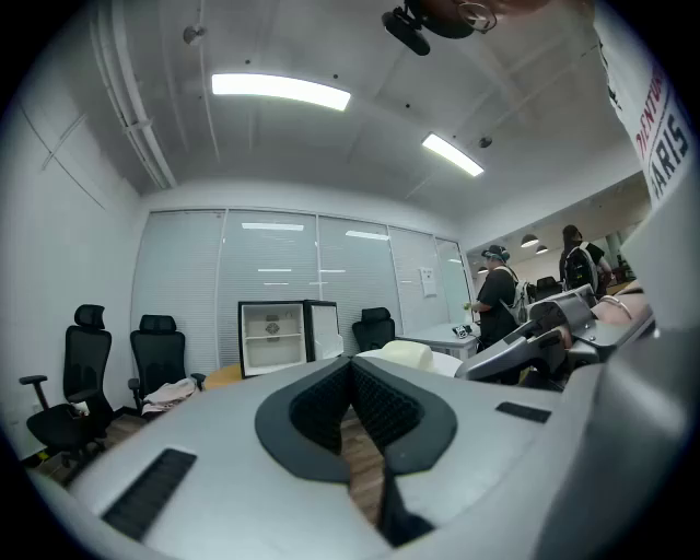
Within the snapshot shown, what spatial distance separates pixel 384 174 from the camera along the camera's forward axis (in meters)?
2.74

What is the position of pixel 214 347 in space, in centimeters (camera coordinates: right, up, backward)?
(-124.1, -64.0, -120.9)

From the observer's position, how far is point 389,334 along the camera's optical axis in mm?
1769

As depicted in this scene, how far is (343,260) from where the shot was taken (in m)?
1.97

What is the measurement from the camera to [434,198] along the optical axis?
326.2cm

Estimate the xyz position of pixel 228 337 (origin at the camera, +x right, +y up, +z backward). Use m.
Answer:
(-1.129, -0.553, -1.285)

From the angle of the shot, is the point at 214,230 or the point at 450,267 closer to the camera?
the point at 214,230

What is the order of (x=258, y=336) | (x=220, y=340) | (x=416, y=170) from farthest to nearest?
(x=416, y=170) > (x=220, y=340) > (x=258, y=336)

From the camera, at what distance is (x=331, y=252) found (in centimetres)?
193.5

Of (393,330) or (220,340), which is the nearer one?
(220,340)

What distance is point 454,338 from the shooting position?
4.259 feet

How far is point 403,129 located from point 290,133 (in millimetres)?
1739

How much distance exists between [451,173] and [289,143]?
3.09 metres

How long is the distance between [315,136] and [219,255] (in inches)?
87.26

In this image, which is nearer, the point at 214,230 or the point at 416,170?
the point at 214,230

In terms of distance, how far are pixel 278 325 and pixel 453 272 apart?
3.14 metres

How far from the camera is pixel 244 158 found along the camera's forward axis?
175.9cm

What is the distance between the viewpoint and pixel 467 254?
324.2cm

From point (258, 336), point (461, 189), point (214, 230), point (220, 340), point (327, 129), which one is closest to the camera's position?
point (258, 336)

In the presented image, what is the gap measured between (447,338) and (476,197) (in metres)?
3.41

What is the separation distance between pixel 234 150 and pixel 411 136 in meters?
2.72

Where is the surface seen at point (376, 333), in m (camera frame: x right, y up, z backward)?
(0.294, -0.594, -1.717)

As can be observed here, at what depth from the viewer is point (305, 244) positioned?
183.0 centimetres
